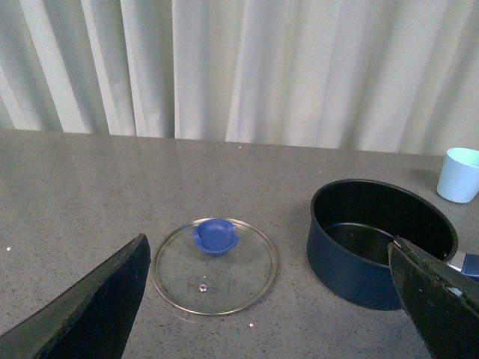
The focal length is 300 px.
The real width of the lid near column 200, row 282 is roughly 0.116 meters.
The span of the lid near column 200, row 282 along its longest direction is 0.165 meters.
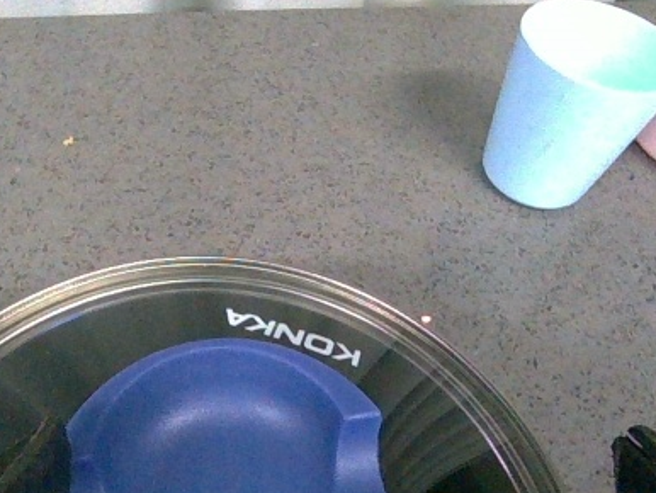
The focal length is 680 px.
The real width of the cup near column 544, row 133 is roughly 0.064 meters.
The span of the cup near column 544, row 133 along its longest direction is 0.100 meters.
